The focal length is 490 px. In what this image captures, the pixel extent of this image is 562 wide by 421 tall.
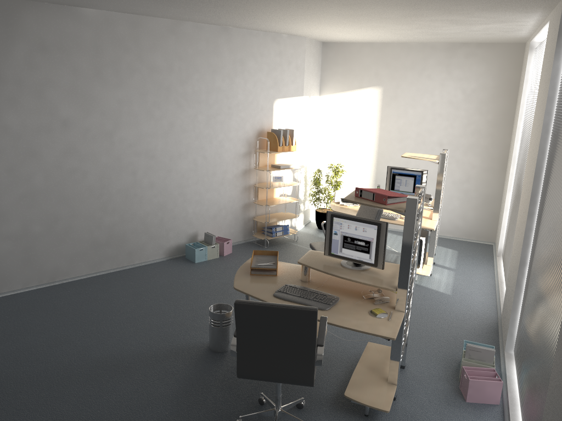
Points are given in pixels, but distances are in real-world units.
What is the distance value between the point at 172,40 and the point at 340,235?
347 cm

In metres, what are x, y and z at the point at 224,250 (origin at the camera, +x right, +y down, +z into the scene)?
(-0.76, 0.55, 6.61)

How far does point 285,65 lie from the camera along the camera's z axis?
7.05 metres

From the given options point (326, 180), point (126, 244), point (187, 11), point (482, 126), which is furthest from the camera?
point (326, 180)

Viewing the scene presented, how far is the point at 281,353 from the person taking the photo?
2947 millimetres

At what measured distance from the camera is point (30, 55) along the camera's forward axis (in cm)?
488

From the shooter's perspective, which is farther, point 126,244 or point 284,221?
point 284,221

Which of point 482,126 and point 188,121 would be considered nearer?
point 188,121

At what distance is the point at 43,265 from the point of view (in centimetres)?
540

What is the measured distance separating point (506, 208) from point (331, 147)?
9.57ft

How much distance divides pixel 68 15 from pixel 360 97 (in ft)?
14.8

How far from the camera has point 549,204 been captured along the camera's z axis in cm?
348

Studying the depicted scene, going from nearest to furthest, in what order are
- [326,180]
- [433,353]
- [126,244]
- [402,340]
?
[402,340]
[433,353]
[126,244]
[326,180]

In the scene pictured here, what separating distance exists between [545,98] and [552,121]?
0.67ft

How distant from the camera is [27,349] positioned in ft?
13.7

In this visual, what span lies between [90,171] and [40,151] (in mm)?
570

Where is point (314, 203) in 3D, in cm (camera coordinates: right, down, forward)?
(55, -11, 793)

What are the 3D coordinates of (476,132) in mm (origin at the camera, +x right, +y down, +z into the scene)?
(2948, -1173, 7353)

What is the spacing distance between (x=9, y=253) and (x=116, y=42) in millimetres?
2560

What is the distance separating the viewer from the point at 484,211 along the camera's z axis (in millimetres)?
7552

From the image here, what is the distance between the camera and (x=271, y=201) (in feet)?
23.4

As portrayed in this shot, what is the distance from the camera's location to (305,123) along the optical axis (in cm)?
768

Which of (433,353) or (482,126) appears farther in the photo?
(482,126)
